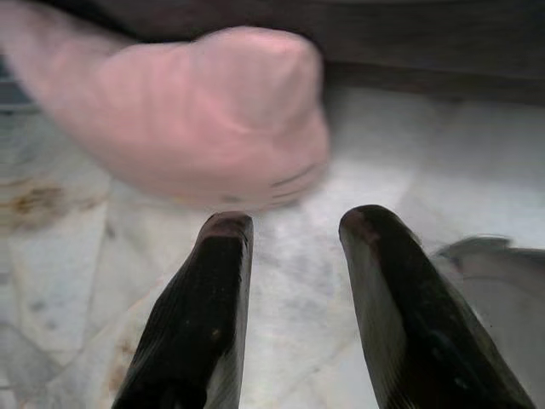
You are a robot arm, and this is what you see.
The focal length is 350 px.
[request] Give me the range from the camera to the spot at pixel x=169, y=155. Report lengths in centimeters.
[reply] 43.6
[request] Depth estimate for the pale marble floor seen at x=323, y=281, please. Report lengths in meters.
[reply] 0.586
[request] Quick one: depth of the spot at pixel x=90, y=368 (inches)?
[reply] 24.6
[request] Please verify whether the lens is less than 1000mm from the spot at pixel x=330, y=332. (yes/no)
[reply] Yes
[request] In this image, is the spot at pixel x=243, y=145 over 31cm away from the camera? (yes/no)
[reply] Yes
